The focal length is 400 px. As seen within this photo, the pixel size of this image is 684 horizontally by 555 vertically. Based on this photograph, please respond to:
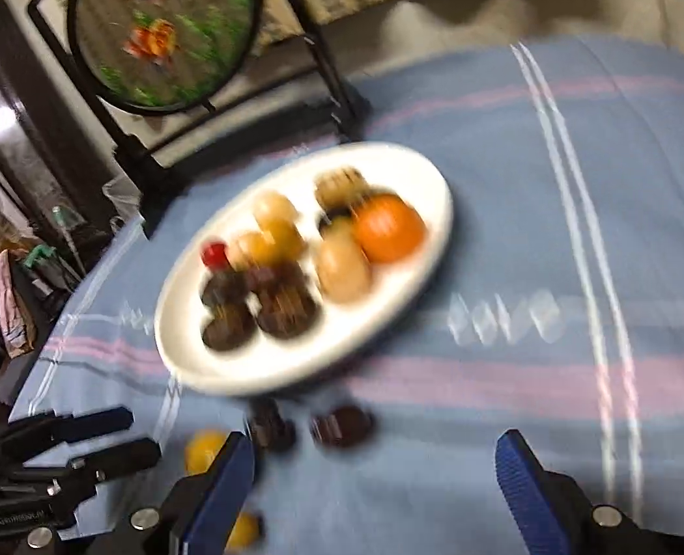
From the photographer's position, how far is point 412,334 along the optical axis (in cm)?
23.5

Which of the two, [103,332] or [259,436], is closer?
[259,436]

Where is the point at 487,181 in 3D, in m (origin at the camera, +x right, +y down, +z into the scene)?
(0.112, -0.078, 0.294)

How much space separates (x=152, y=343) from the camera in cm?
36.3

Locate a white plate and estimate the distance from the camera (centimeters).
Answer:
(416, 273), 22.2 centimeters

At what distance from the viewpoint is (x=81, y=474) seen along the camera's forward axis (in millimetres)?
145

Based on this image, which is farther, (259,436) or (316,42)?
(316,42)

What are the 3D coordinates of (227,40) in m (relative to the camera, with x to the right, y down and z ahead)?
(-0.144, -0.295, 0.417)

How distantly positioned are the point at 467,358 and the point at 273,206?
0.747ft

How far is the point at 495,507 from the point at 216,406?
7.88 inches

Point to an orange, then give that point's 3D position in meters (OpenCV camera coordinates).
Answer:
[387, 228], at (0.029, -0.032, 0.254)

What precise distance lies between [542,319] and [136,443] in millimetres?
230

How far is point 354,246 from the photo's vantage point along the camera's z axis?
0.253 m

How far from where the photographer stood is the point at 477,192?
0.958 feet

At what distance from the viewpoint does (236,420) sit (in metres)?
0.250

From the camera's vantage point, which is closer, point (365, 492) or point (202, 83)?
point (365, 492)

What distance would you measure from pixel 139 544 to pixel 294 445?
0.166 metres

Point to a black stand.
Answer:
(161, 30)

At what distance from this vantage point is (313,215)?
36.7 centimetres

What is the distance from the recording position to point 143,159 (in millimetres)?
563
